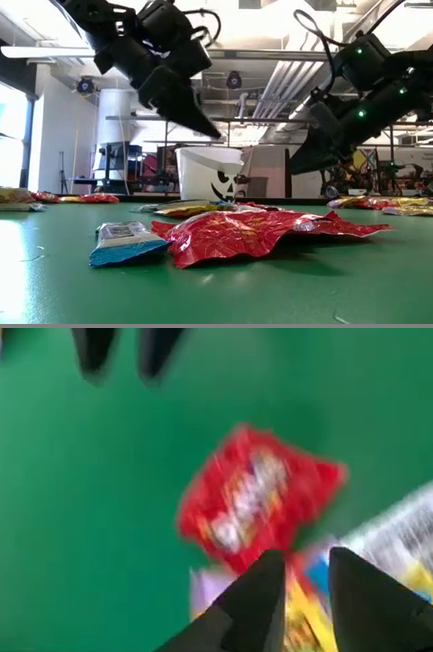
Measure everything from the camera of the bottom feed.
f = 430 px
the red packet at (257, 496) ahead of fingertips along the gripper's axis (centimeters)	11.8
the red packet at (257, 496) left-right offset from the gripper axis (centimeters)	1.8 to the left
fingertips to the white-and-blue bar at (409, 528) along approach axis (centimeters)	9.6
